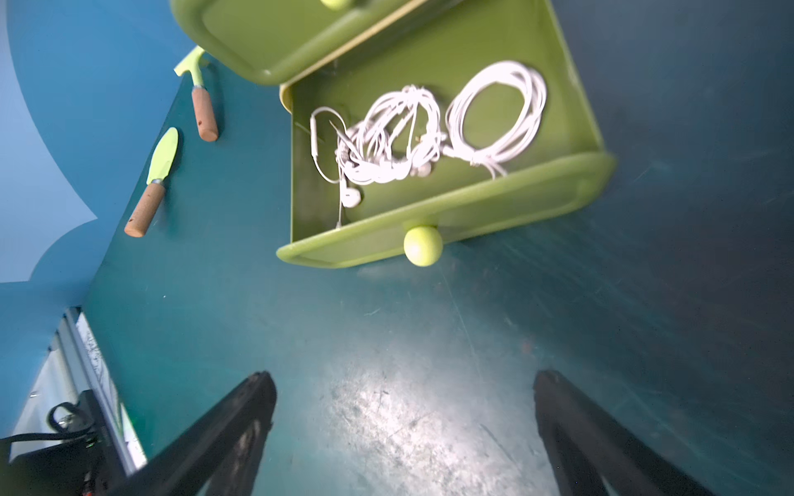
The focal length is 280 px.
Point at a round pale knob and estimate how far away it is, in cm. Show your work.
Location: (423, 243)
Edge pixels: (403, 246), (442, 246)
Span in the image = 442 - 403 = 39 px
True span ≈ 2.3 cm
Distance from the camera = focal length · true span / span in the image = 280 · 2.3 / 39 = 16.5 cm
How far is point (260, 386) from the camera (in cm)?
8.9
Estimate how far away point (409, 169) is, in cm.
21.2
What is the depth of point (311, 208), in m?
0.22
